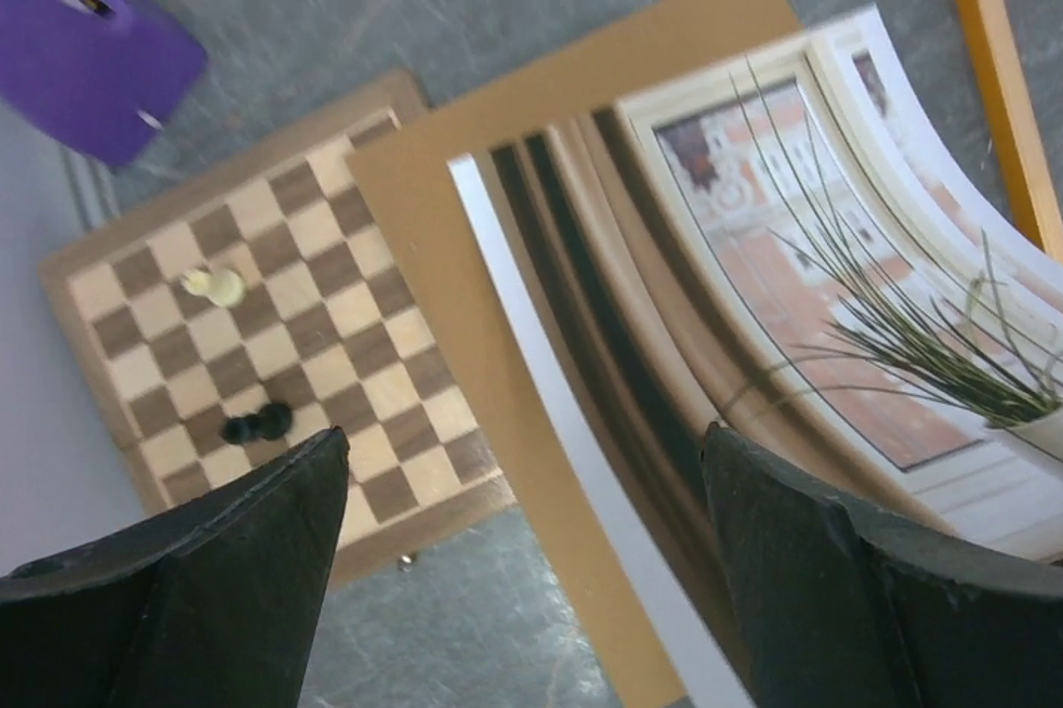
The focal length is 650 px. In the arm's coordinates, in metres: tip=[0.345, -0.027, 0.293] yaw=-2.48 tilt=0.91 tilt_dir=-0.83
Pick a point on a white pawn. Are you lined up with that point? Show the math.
White pawn: at (216, 285)
Spot straight below the gripper: (568, 398)
Offset right in the picture ≈ -0.227 m
Offset up in the picture ≈ 0.073 m
Picture right, in the arm's axes = (cos(yaw), sin(yaw)) = (cos(-2.48), sin(-2.48)) = (-0.789, -0.614)
Picture up, in the arm's axes = (-sin(yaw), cos(yaw)) = (0.614, -0.789)
Move = offset right × picture right + offset up × picture up = -0.227 × (-0.789, -0.614) + 0.073 × (0.614, -0.789) = (0.224, 0.082) m
Target = tip + move = (0.345, -0.027) + (0.224, 0.082) = (0.569, 0.055) m
Length of the move = √(0.224² + 0.082²) = 0.239 m
Lined up (within 0.02 m)? 0.239 ≥ 0.02, so no
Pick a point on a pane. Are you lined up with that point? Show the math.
Pane: at (771, 186)
Spot straight below the gripper: (568, 398)
Offset right in the picture ≈ 0.126 m
Offset up in the picture ≈ 0.131 m
Picture right, in the arm's axes = (cos(yaw), sin(yaw)) = (cos(-2.48), sin(-2.48)) = (-0.789, -0.614)
Picture up, in the arm's axes = (-sin(yaw), cos(yaw)) = (0.614, -0.789)
Move = offset right × picture right + offset up × picture up = 0.126 × (-0.789, -0.614) + 0.131 × (0.614, -0.789) = (-0.019, -0.181) m
Target = tip + move = (0.345, -0.027) + (-0.019, -0.181) = (0.326, -0.208) m
Length of the move = √((-0.019)² + (-0.181)²) = 0.182 m
Lined up (within 0.02 m)? 0.182 ≥ 0.02, so no
